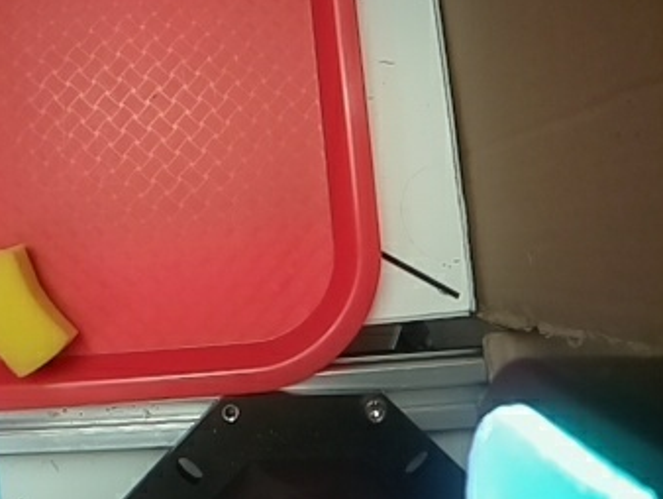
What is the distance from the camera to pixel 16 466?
0.30 m

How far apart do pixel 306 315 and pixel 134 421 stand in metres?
0.10

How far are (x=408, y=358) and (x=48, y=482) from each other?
189mm

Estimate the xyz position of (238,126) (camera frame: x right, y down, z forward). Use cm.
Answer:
(-4.4, -6.0, 31.5)

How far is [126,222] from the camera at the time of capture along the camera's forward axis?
12.01 inches

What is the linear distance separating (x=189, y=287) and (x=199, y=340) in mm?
26

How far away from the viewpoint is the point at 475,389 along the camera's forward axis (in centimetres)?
34.2

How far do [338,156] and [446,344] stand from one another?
110 millimetres

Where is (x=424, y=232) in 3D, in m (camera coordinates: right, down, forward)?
(0.047, -0.008, 0.338)

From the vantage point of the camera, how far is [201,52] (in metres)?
0.31

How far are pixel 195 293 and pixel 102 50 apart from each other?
0.13 meters

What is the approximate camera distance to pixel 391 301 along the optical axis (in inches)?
13.10

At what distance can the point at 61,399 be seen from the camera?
0.29 m

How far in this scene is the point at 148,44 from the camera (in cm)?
30.6

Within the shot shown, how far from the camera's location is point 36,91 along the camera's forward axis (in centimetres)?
29.6

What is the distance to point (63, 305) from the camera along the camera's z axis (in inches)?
11.80

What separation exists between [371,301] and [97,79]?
0.567 feet

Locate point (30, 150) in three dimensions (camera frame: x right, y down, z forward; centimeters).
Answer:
(-14.6, -4.7, 29.6)
